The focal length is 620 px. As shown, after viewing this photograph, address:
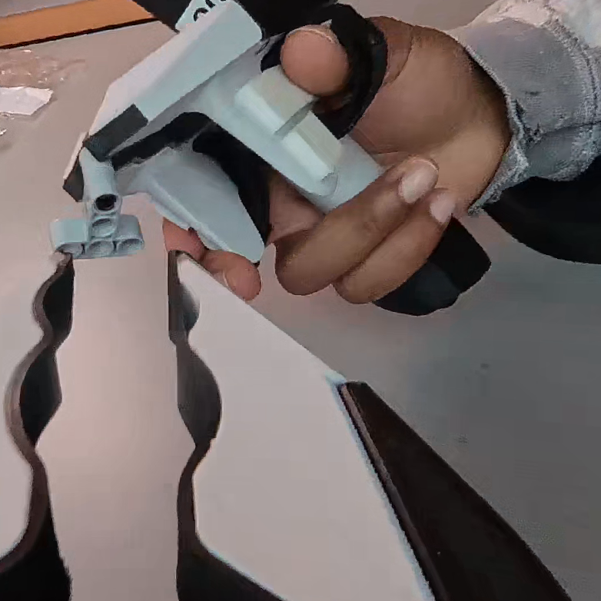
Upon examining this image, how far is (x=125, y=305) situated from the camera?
339mm

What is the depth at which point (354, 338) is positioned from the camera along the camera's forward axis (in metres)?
0.306

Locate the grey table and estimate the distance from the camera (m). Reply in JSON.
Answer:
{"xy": [597, 469], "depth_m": 0.251}

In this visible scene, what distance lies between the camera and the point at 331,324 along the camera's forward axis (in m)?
0.314

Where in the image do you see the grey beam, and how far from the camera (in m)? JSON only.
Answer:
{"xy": [98, 233], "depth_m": 0.139}

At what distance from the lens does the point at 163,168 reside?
0.183 meters

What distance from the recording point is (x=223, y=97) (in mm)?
167

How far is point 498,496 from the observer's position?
0.245 metres

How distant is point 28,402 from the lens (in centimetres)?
8.6
